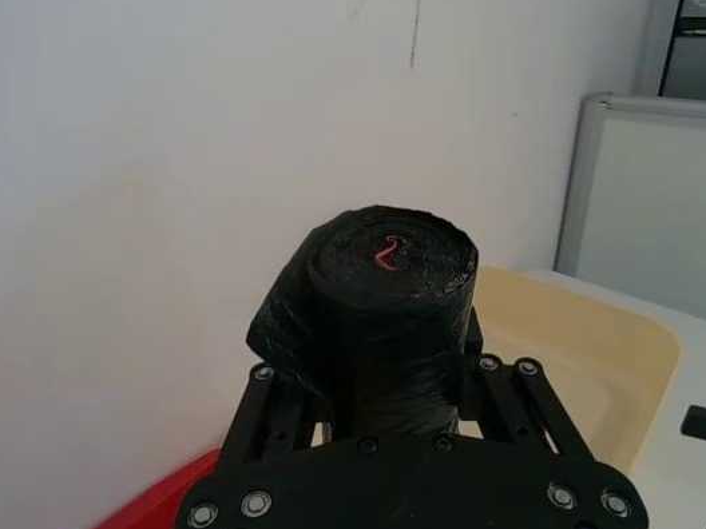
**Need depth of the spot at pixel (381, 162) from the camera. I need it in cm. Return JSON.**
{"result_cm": 45.5}

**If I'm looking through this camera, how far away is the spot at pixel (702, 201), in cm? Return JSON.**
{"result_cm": 71.0}

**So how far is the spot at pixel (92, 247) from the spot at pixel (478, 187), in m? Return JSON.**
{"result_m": 0.427}

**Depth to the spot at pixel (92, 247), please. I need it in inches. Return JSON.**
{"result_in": 11.4}

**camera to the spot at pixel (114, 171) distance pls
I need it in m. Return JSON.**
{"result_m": 0.287}

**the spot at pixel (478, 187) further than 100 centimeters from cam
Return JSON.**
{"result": false}

